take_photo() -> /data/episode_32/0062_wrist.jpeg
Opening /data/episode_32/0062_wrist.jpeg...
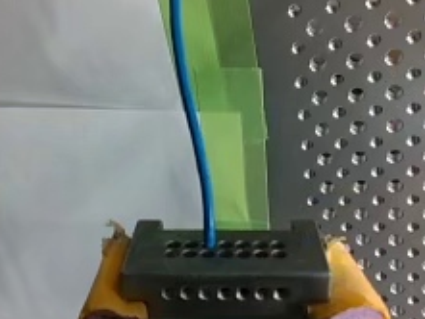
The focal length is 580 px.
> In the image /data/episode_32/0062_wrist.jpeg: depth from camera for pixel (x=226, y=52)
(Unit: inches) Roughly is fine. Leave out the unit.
13
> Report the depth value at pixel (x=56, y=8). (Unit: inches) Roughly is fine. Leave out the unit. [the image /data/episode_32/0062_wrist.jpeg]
14
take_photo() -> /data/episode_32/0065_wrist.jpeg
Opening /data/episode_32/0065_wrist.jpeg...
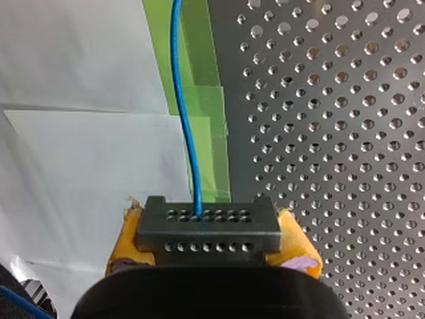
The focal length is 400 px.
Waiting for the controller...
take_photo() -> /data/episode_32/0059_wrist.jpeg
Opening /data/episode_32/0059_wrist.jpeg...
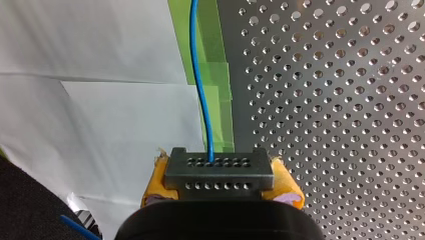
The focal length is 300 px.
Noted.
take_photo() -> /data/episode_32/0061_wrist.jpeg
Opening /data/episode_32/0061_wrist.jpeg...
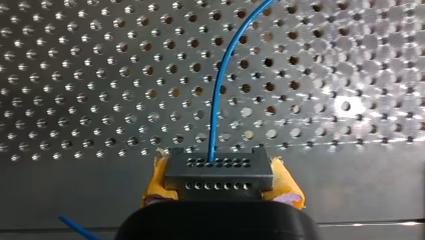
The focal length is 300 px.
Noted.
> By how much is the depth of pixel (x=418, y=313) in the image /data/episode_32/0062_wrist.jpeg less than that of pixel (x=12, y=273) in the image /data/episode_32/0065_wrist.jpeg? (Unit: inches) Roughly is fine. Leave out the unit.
7
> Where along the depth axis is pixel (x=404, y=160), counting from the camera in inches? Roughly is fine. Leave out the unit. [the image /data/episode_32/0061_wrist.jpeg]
10
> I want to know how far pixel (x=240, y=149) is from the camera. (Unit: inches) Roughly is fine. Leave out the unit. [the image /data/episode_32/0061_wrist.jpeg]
10
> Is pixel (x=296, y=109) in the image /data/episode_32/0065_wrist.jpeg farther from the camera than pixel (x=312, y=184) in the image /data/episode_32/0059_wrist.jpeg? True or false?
false
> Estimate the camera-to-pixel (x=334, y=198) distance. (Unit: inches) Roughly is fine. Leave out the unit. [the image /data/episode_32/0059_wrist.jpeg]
16
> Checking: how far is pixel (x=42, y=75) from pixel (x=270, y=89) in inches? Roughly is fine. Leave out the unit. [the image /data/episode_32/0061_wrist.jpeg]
8
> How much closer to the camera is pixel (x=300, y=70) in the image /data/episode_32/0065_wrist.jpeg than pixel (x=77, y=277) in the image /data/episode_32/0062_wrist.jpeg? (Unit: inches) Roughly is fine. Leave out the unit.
6
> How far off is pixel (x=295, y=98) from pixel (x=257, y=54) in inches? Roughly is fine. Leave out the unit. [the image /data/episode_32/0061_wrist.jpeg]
2
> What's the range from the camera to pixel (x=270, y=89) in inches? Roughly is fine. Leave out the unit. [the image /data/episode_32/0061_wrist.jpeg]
10
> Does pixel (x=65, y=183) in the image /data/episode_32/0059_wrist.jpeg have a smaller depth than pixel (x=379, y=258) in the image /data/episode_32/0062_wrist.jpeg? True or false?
false
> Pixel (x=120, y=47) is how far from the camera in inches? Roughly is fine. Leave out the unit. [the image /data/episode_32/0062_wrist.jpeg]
14
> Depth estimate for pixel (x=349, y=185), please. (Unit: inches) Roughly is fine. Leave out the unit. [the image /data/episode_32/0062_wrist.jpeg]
14
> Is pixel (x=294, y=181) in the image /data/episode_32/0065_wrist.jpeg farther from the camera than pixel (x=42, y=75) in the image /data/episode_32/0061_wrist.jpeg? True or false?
true
